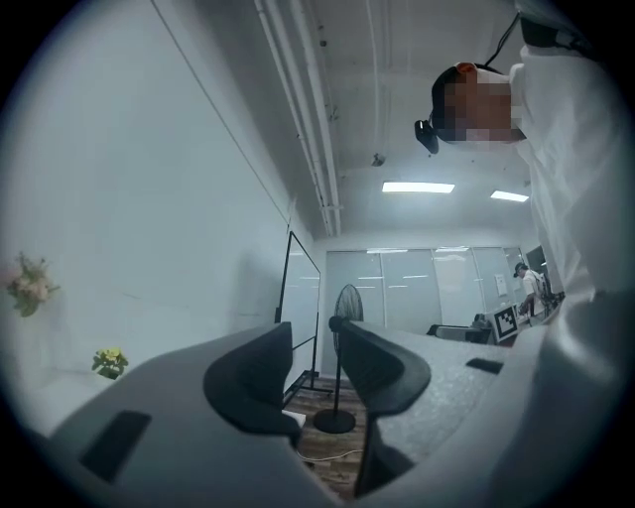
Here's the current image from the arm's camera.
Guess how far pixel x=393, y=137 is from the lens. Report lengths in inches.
About 80.2 in.
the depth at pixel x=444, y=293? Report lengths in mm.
Estimated at 2294 mm.
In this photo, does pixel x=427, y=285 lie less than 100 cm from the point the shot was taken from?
No.
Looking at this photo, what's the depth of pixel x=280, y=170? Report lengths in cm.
163.5 cm.
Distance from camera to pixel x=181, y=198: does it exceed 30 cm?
Yes.
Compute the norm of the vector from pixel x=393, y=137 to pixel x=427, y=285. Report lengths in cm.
roughly 275.8 cm
